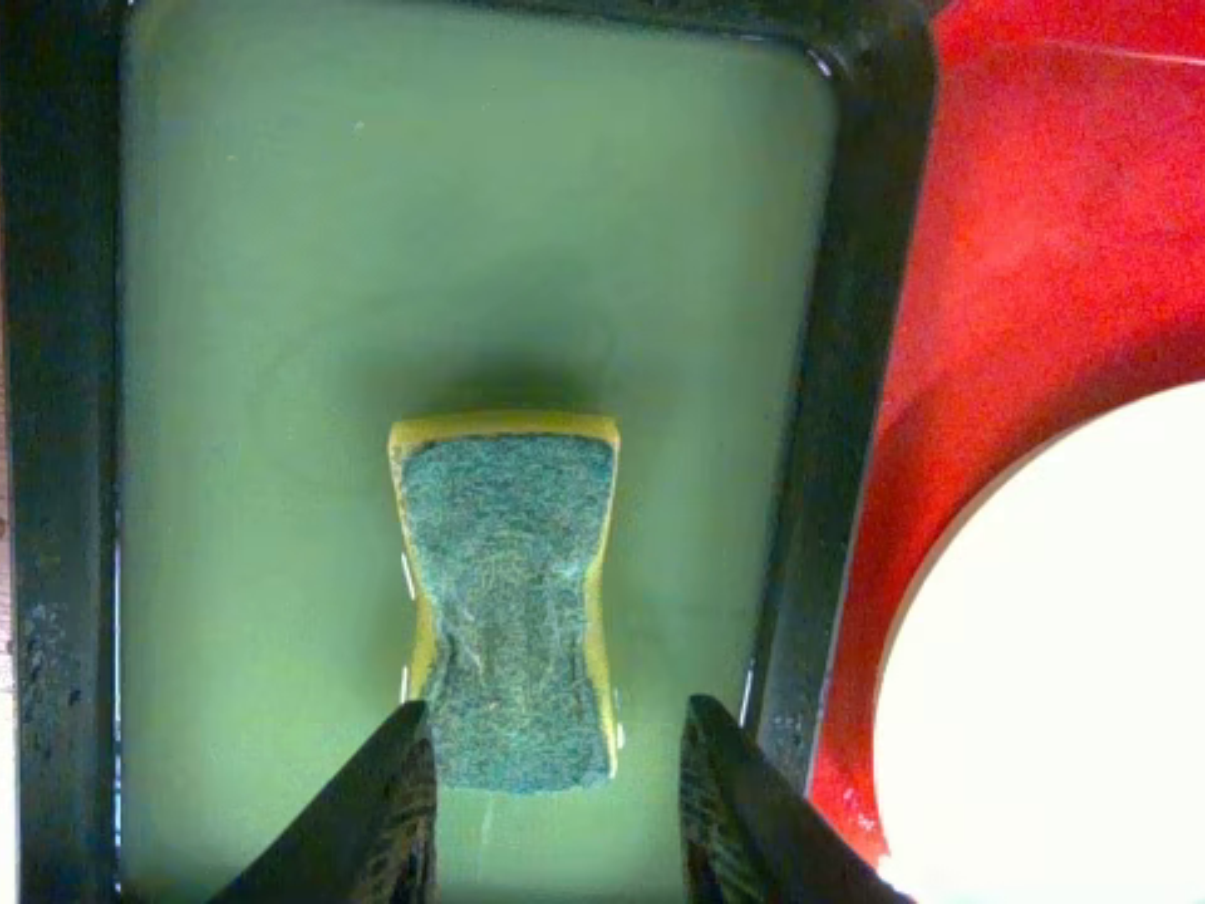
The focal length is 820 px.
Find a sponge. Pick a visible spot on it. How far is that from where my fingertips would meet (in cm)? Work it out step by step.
Where the fingertips would meet: at (560, 742), depth ≈ 9.5 cm
Sponge: at (503, 473), depth ≈ 19.2 cm
Ahead = object depth - fingertip depth = 19.2 - 9.5 = 9.7 cm
Right of the fingertips ≈ -1.4 cm
Down from the fingertips ≈ -2.9 cm
Distance = sqrt(ahead^2 + right^2 + down^2) = sqrt(9.7^2 + (-1.4)^2 + (-2.9)^2) = 10.2 cm
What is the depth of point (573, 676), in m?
0.205
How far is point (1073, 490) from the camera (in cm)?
22.1
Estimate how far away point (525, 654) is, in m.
0.201
